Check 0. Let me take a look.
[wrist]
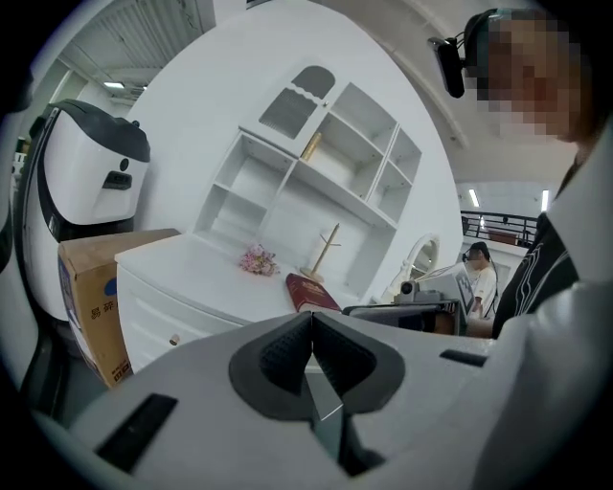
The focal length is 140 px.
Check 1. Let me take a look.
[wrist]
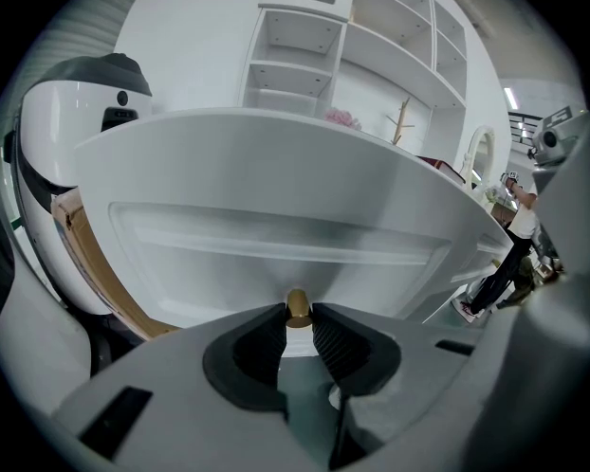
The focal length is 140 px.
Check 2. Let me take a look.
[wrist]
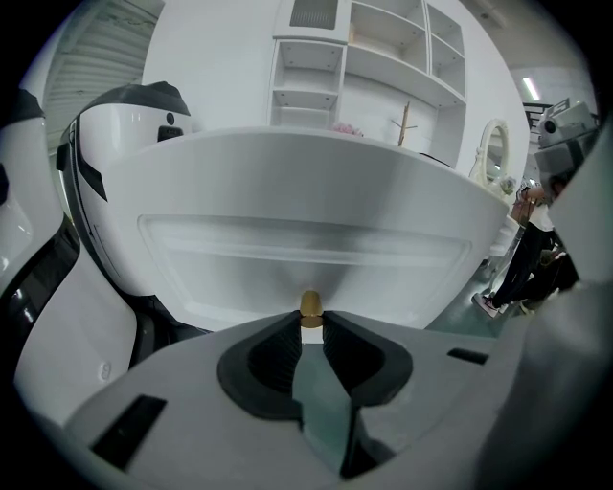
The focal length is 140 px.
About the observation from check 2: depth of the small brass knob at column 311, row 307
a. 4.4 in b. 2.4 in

a

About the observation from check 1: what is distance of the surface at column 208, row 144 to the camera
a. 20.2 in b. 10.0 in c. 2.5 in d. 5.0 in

c

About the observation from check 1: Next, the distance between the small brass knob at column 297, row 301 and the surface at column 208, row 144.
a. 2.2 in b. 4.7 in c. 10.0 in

b

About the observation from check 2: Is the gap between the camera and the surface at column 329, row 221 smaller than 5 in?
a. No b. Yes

b

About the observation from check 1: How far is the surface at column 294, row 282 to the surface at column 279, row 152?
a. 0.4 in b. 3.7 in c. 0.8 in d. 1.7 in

b

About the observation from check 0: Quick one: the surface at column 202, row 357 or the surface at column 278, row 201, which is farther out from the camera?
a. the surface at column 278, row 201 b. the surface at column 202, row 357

a

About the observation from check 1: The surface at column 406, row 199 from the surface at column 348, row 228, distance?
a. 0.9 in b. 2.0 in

b

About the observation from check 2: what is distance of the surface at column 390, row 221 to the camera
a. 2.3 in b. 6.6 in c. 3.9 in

c

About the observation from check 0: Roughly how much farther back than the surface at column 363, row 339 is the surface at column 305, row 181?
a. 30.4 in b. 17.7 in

a

